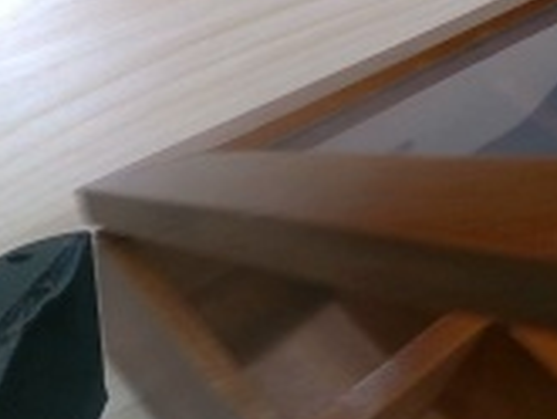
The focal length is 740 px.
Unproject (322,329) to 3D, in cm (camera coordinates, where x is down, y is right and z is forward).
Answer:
(3.4, 1.3, 20.9)

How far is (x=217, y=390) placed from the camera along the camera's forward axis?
140 millimetres

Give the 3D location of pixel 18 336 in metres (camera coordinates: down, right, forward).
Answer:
(0.013, -0.027, 0.076)

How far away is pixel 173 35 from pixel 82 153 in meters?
0.072

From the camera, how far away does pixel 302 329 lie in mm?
209

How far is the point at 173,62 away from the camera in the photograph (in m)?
0.284

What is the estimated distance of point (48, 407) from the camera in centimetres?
8.2

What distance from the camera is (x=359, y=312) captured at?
21.0 cm

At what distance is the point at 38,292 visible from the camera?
0.268ft

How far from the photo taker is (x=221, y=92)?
277 mm

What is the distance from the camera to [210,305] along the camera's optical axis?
8.24 inches

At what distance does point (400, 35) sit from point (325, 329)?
6.22 inches

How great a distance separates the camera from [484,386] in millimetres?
183

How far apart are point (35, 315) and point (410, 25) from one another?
27.4cm

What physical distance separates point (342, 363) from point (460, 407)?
1.33 inches

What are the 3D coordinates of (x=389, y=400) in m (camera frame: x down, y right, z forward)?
(0.040, 0.023, 0.152)
